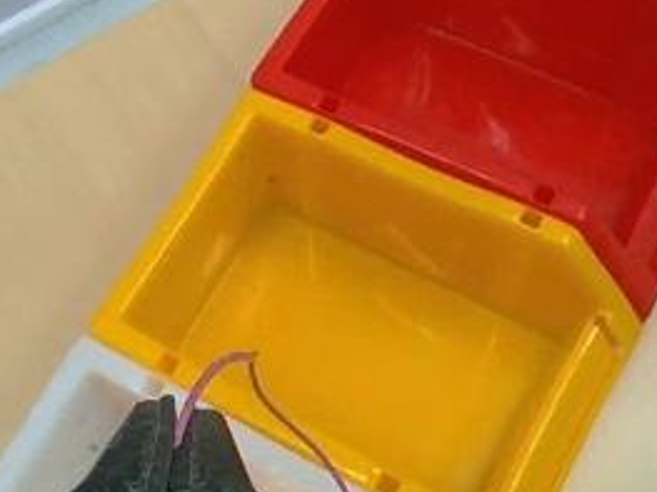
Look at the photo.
whether pixel <423, 186> is farther from the viewer than pixel <38, 330> Answer: No.
Give the depth of pixel <603, 385> relative to the camera. Give it in centimetres. Round it. Answer in a sentence. Answer: Its depth is about 39 centimeters.
What's the camera depth reading for pixel <243, 335> (centimetres)? Round it. Answer in a sentence. Answer: The camera is 43 centimeters from pixel <243, 335>.
i need the depth for pixel <76, 183>
Give it in centimetres. Round it. Tell me briefly. Answer: Depth: 47 centimeters.
Depth to pixel <415, 270>, please. Give it in centimetres. Round it. Tell me briefly. Answer: Depth: 44 centimeters.
Find the distance between pixel <343, 153> and the camera. Give it in centimetres. Round it. Answer in a sentence. Answer: I'd estimate 38 centimeters.
